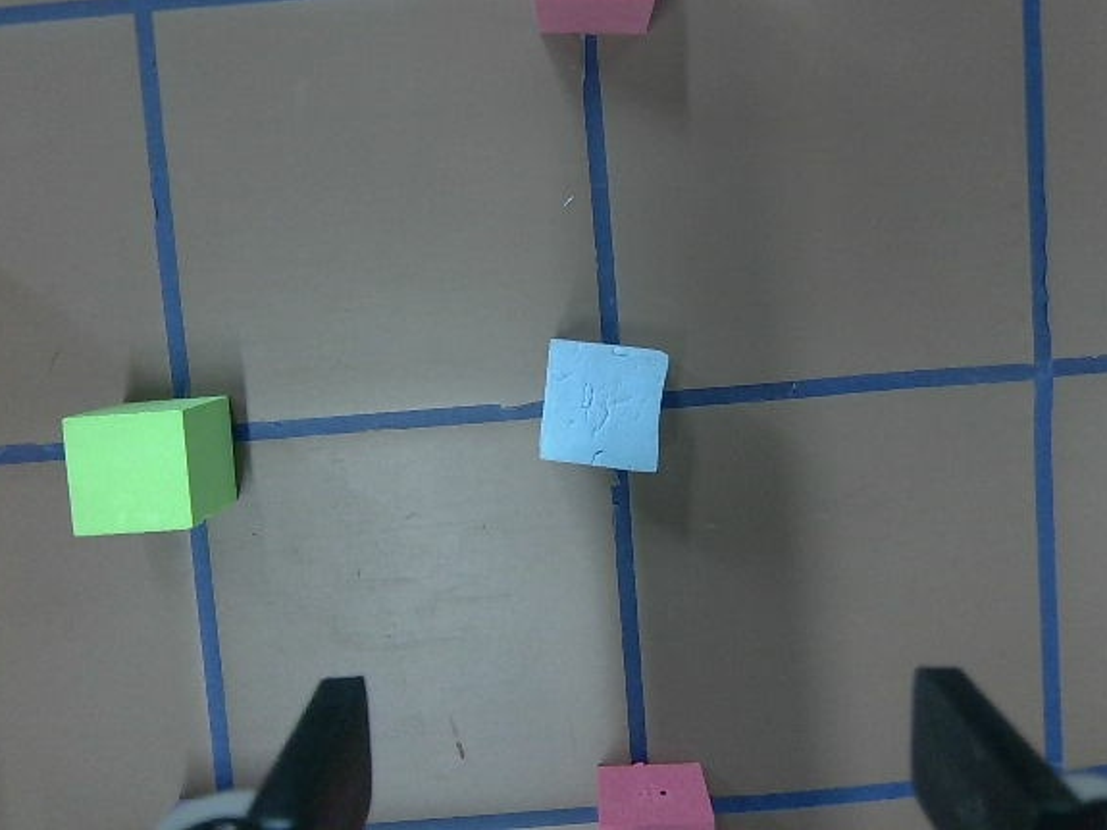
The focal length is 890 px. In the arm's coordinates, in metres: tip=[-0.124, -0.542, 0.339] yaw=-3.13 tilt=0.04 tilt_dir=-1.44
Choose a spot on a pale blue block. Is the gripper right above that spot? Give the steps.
Pale blue block: pixel (605, 388)
Going straight down, the gripper lands at: (592, 443)
Gap right in the picture ≈ 0.006 m
Gap up in the picture ≈ 0.028 m
Picture right, in the arm's axes = (cos(yaw), sin(yaw)) = (cos(-3.13), sin(-3.13)) = (-1.000, -0.012)
Picture up, in the arm's axes = (-sin(yaw), cos(yaw)) = (0.012, -1.000)
Move = gap right × picture right + gap up × picture up = 0.006 × (-1.000, -0.012) + 0.028 × (0.012, -1.000) = (-0.006, -0.028) m
New position = tip + move = (-0.124, -0.542) + (-0.006, -0.028) = (-0.130, -0.570) m
Distance to move = √((-0.006)² + (-0.028)²) = 0.029 m
Lined up (within 0.02 m)? 0.029 ≥ 0.02, so no
